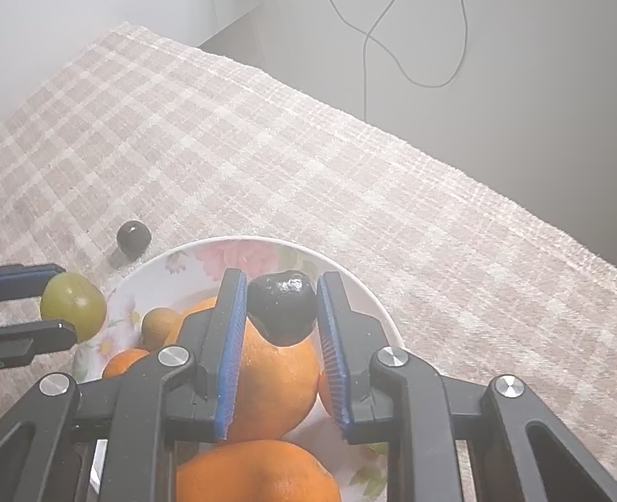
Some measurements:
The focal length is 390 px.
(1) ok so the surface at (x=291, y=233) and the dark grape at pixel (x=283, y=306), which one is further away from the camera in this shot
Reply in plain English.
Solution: Probably the surface at (x=291, y=233).
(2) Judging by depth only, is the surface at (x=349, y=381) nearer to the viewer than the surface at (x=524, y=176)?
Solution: Yes
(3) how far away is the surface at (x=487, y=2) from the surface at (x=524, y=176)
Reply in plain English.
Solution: My estimate is 27.9 cm.
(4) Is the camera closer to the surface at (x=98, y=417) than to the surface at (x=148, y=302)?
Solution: Yes
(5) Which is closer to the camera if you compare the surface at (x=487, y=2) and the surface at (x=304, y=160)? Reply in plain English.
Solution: The surface at (x=304, y=160), by the look of it.
